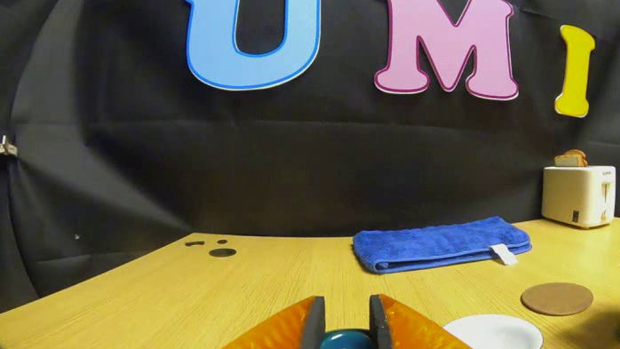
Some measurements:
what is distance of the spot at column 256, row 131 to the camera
Maybe 58.8 cm.
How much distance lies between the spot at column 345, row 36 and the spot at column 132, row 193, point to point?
Around 64.6 cm, point to point.
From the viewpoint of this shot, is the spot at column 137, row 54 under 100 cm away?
Yep.
